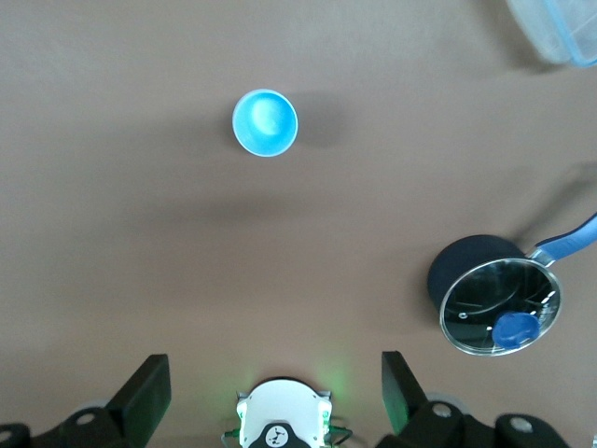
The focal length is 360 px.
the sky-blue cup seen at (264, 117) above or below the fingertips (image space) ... above
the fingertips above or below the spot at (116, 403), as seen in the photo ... above
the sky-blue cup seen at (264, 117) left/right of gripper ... left
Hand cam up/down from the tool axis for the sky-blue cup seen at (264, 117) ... up
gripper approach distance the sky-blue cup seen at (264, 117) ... 0.33 meters
